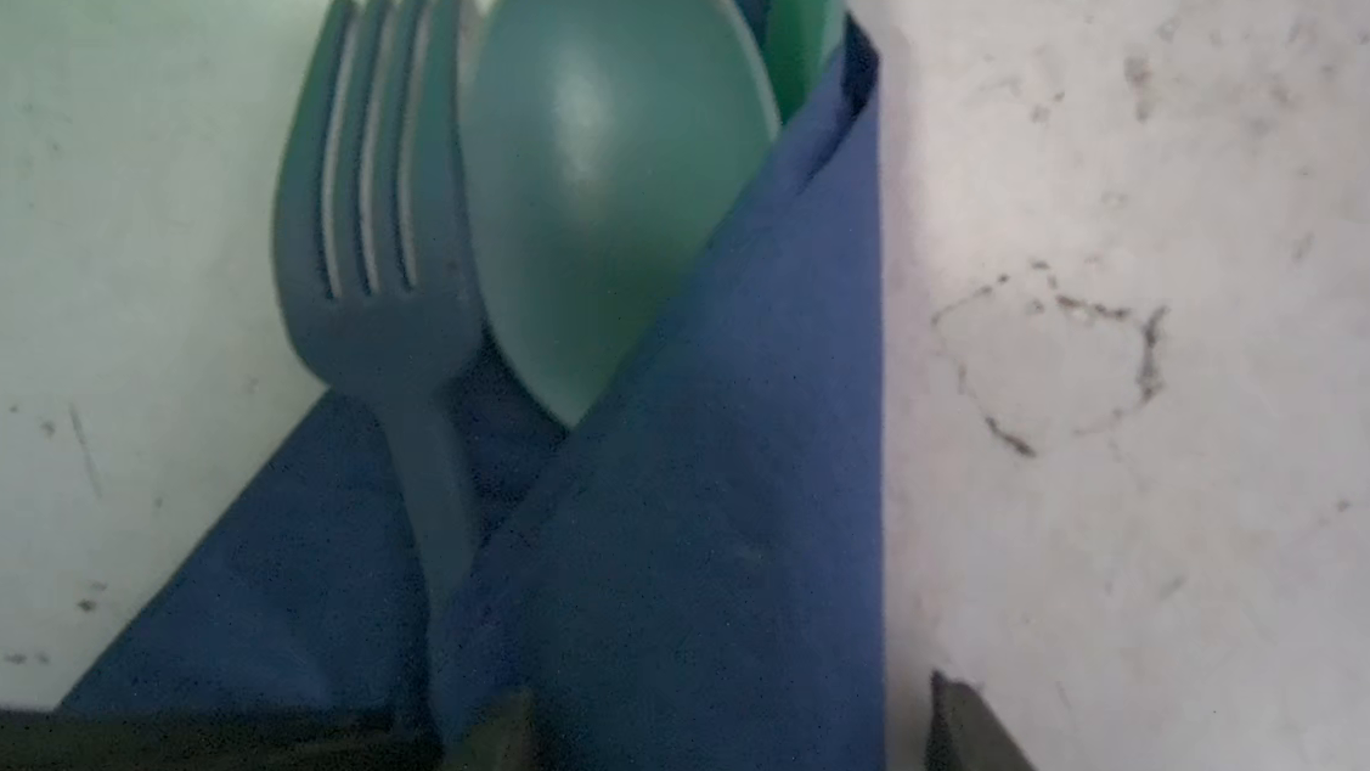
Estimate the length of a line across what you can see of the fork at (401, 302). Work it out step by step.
Physical span ≈ 2.3 cm
Edges: (282, 307), (479, 300)
Span in pixels = √((479 - 282)² + (307 - 300)²) = 197 px
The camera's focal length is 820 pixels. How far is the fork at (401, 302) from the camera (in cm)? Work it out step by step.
Depth = focal length · physical span / span in pixels = 820 · 2.3 / 197 = 9.6 cm
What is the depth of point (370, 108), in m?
0.095
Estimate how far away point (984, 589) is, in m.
0.096
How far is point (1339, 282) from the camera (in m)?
0.090
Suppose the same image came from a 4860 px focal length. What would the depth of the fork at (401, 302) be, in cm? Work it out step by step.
Depth = focal length · physical span / span in pixels = 4860 · 2.3 / 197 = 56.7 cm
